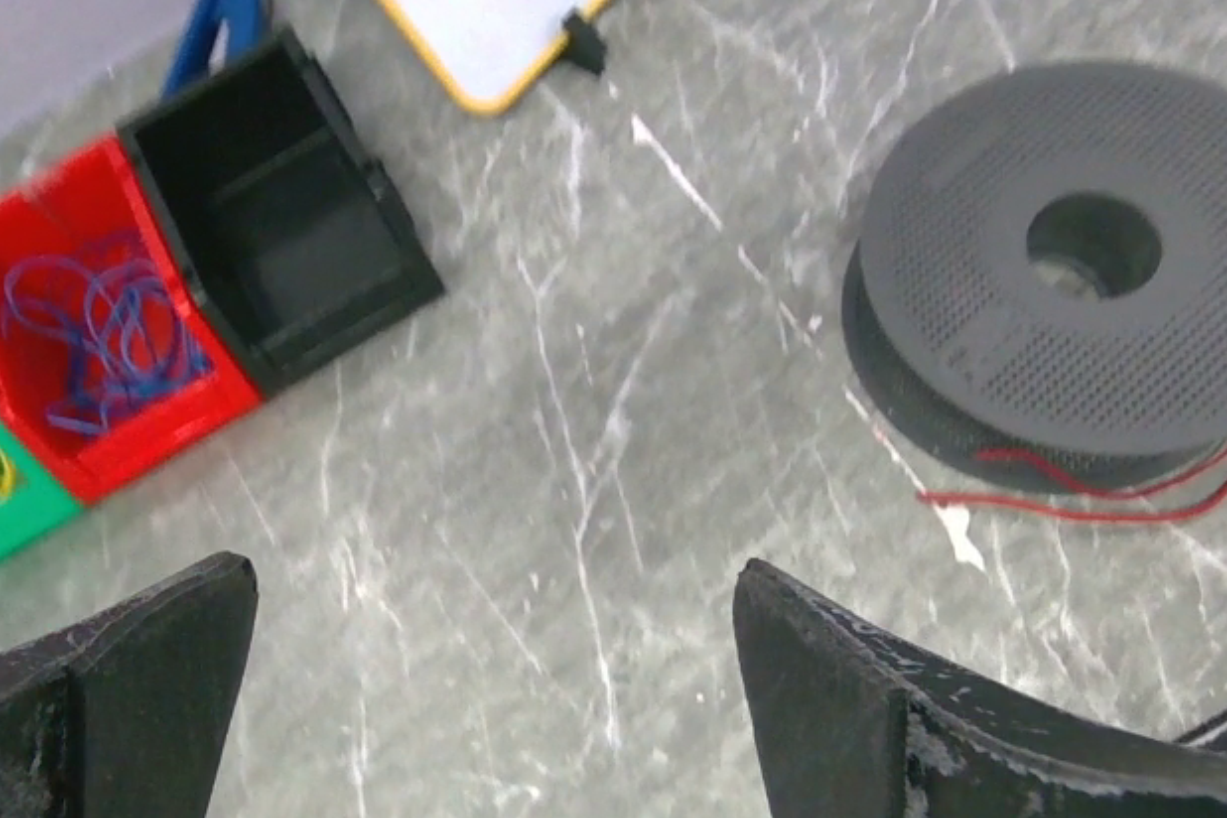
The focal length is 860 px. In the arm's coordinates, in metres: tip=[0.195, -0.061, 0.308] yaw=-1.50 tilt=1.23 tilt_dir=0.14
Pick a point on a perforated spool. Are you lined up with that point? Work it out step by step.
Perforated spool: at (1198, 225)
Spot straight below the gripper: (624, 698)
Error right in the picture ≈ 0.265 m
Error up in the picture ≈ 0.195 m
Picture right, in the arm's axes = (cos(yaw), sin(yaw)) = (cos(-1.50), sin(-1.50)) = (0.071, -0.997)
Picture up, in the arm's axes = (-sin(yaw), cos(yaw)) = (0.997, 0.071)
Move = error right · picture right + error up · picture up = 0.265 · (0.071, -0.997) + 0.195 · (0.997, 0.071) = (0.213, -0.250) m
Target = tip + move = (0.195, -0.061) + (0.213, -0.250) = (0.408, -0.311) m
Length of the move = √(0.213² + (-0.250)²) = 0.328 m
Lined up (within 0.02 m)? 0.328 ≥ 0.02, so no
